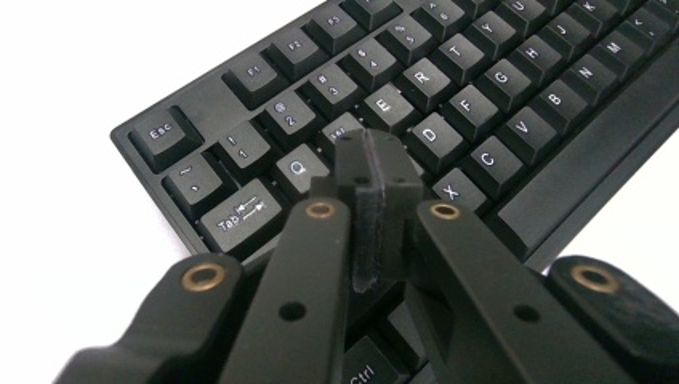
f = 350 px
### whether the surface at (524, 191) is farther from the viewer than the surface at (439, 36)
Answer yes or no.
No

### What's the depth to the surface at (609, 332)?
0.051 m

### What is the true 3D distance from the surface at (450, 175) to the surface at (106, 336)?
0.122 m

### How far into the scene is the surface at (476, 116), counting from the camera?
0.120 m

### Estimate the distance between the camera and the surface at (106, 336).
0.110 m

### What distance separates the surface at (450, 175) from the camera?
0.112 m

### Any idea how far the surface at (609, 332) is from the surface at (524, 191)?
0.068 m

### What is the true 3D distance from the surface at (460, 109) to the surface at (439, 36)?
0.035 m

